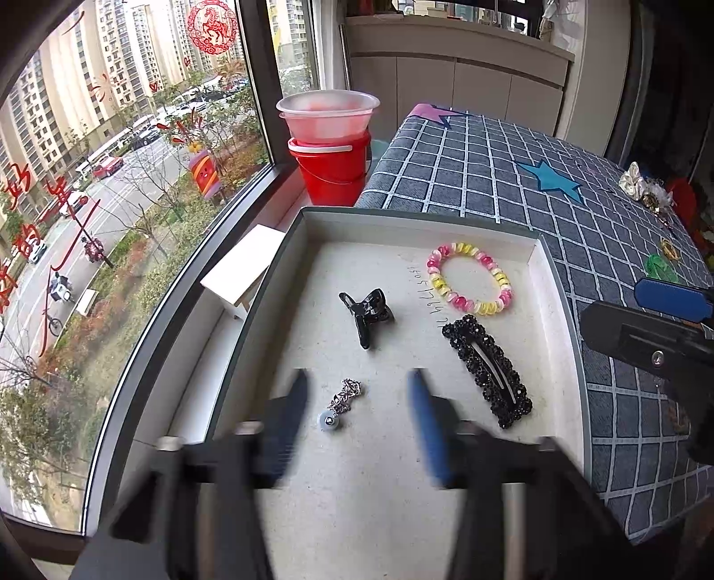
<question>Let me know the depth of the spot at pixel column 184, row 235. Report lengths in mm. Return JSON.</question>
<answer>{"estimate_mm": 743}</answer>
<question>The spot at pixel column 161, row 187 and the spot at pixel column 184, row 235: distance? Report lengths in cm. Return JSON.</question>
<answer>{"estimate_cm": 19.2}</answer>
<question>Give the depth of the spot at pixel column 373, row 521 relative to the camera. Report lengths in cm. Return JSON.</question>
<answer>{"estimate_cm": 11.6}</answer>
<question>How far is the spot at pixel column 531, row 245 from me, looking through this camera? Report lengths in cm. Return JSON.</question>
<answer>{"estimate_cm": 20.1}</answer>
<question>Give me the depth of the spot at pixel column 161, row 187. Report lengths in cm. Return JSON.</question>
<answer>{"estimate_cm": 59.0}</answer>
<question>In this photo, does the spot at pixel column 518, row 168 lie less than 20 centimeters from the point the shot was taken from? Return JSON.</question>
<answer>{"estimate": false}</answer>
